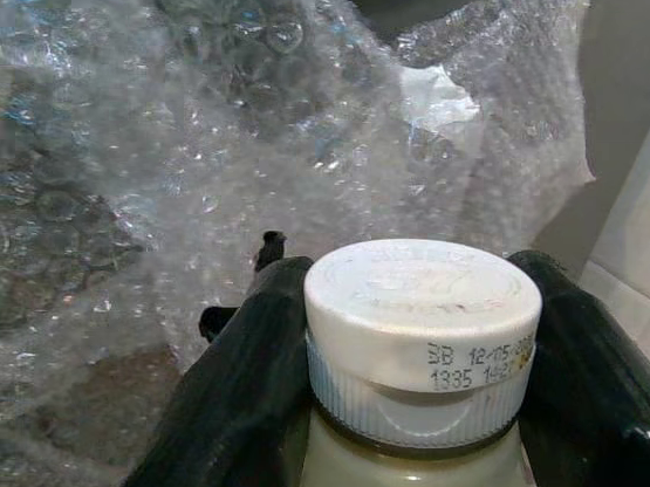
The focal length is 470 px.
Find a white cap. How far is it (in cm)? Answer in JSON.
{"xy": [414, 316], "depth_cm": 6.2}
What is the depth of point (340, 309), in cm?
6.3
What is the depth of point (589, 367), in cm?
6.0
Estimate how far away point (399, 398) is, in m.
0.061
